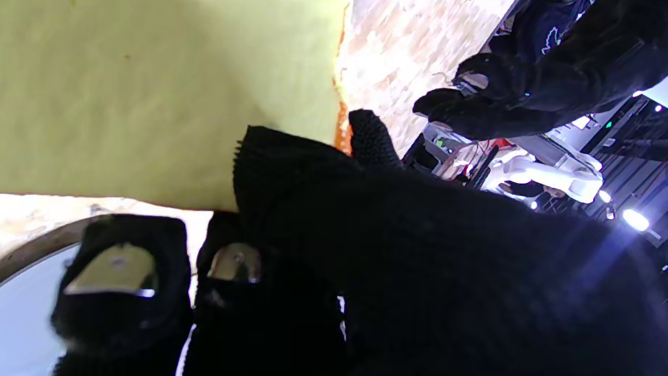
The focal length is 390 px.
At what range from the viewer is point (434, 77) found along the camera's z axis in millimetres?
649

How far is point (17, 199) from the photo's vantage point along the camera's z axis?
0.715 feet

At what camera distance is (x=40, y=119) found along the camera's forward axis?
9.2 centimetres

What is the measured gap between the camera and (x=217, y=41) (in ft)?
0.321

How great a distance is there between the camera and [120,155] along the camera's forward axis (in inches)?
3.70

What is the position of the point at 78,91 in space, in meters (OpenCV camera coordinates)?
(-0.063, -0.024, 0.094)

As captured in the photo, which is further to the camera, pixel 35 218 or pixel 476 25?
pixel 476 25

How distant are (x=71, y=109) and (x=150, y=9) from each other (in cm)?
3.2

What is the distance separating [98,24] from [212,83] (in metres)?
0.032

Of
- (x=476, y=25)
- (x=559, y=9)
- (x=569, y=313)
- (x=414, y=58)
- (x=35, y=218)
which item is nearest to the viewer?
(x=569, y=313)

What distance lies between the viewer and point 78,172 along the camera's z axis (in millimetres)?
93

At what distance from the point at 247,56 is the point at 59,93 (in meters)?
0.047

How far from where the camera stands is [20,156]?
9.1 cm

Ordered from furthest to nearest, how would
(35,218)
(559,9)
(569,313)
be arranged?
(559,9), (35,218), (569,313)

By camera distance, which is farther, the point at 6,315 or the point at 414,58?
the point at 414,58

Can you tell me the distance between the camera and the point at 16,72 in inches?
3.60

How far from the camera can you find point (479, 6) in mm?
590

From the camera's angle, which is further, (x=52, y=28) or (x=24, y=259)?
(x=24, y=259)

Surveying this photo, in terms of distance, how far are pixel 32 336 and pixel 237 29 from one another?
32.1 centimetres

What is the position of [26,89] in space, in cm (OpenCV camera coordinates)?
(-7.5, -2.4, 9.2)

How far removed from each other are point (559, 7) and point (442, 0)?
1700 mm

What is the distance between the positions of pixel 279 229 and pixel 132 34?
0.067 m

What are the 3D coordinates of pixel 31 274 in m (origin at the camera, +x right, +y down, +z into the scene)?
(-0.194, 0.056, 0.246)
